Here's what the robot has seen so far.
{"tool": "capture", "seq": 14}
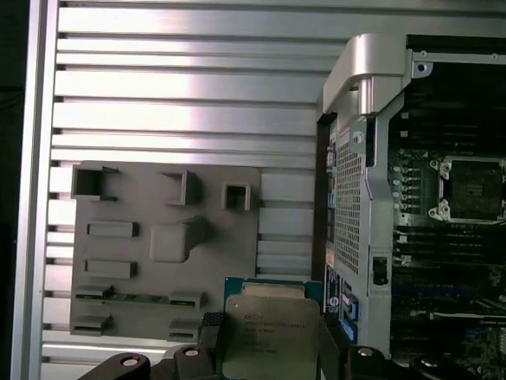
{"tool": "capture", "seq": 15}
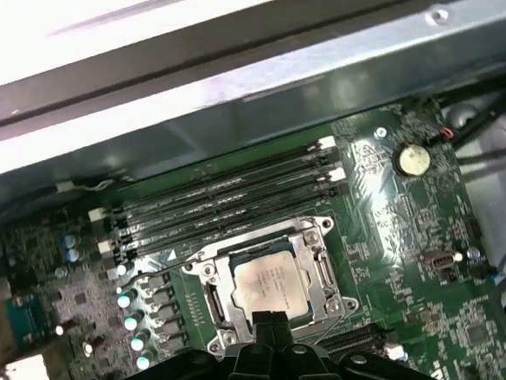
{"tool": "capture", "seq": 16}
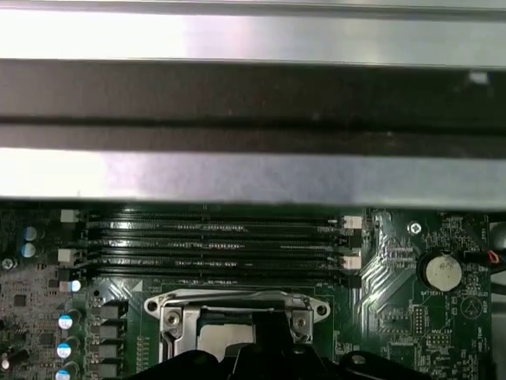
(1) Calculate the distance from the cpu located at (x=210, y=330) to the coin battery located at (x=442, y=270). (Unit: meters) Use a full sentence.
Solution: In the real scene, the cpu located at (x=210, y=330) and the coin battery located at (x=442, y=270) are separated by 0.130 m, point to point.
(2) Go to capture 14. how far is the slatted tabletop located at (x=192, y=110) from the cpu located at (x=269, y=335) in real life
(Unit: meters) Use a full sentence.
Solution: The 3D distance between the cpu located at (x=269, y=335) and the slatted tabletop located at (x=192, y=110) comes to 0.320 m.
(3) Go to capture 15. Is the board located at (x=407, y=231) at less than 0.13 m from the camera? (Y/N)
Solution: N
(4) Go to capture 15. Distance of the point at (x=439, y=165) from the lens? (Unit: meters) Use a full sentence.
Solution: The point at (x=439, y=165) lies at roughly 0.227 m from the camera.
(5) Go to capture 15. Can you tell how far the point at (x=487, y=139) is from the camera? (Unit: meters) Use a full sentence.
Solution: Relative to the camera, the point at (x=487, y=139) sits at a depth of 0.243 m.
